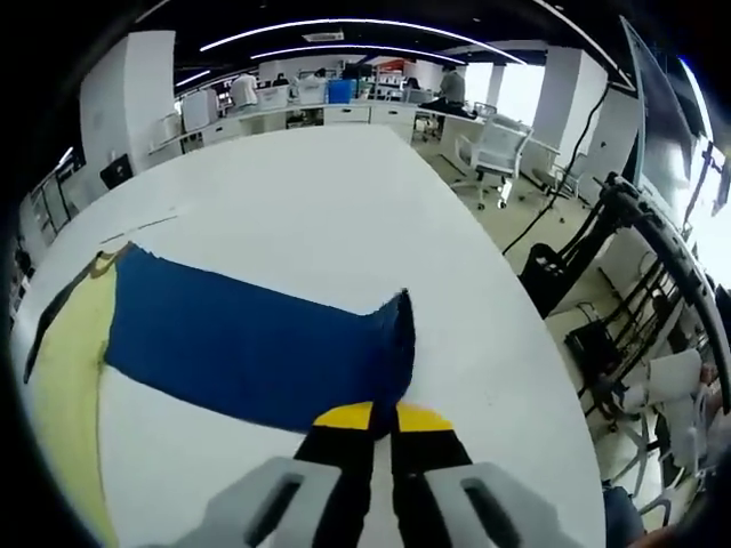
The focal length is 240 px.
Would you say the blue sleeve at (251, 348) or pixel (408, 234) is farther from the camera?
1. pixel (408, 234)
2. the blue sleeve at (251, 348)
1. pixel (408, 234)
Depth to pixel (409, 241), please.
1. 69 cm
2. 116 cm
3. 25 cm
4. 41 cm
3. 25 cm
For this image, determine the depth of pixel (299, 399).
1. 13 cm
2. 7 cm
1. 13 cm
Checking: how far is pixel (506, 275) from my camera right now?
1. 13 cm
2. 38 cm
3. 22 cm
3. 22 cm
